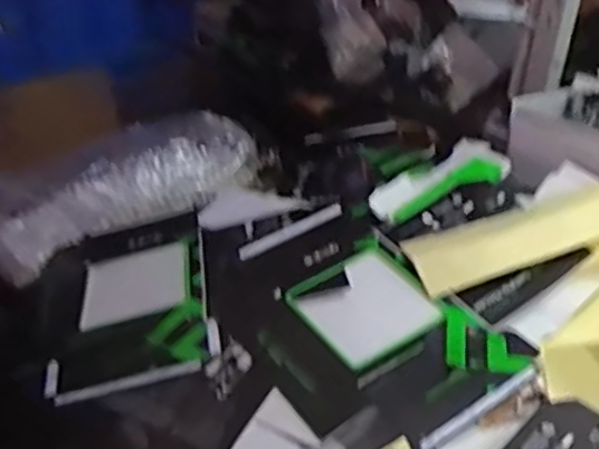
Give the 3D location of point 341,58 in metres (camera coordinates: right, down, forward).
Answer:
(0.072, -0.285, 1.214)

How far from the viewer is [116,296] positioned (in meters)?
0.810

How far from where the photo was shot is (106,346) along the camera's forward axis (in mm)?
744

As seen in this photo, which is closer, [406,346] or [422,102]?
[406,346]

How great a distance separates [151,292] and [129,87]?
69.0cm

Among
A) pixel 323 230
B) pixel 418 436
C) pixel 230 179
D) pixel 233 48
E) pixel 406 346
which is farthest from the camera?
pixel 233 48

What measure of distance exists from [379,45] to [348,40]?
61mm

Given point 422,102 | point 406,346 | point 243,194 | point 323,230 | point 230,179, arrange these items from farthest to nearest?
point 422,102, point 230,179, point 243,194, point 323,230, point 406,346

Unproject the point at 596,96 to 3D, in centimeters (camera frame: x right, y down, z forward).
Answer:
(43.1, -18.6, 102.2)

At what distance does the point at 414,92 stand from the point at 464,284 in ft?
1.787

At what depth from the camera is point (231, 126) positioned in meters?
1.047

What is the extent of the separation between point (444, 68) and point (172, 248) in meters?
0.594

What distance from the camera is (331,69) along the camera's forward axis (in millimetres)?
1211

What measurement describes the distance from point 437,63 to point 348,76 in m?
0.153

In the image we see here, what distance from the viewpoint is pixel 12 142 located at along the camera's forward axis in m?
1.311

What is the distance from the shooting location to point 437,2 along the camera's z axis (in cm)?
158.9

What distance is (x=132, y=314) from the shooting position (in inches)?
30.89

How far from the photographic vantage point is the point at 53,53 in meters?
1.224

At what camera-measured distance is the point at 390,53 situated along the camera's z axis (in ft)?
4.083

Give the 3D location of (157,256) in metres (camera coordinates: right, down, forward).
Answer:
(-0.174, 0.039, 0.863)

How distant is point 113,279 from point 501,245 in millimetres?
450
